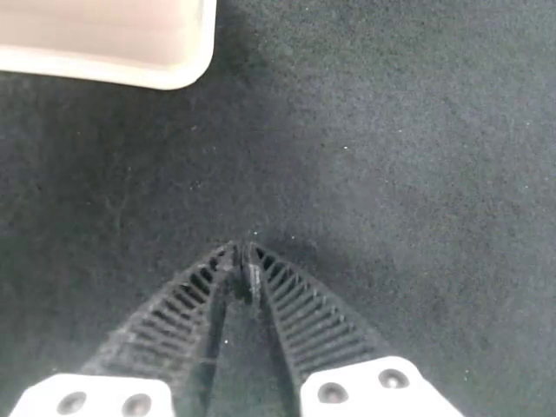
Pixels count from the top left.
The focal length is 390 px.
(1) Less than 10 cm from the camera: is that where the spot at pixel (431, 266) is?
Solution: No.
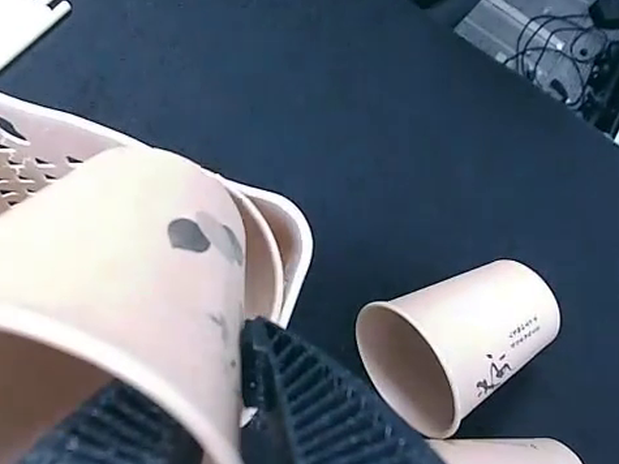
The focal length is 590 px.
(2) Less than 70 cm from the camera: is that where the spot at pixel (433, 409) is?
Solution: Yes.
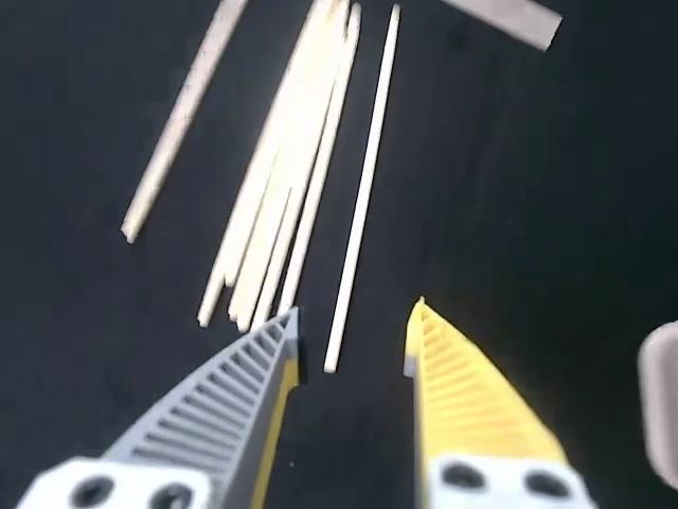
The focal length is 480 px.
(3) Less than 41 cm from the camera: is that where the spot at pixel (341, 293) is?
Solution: Yes.
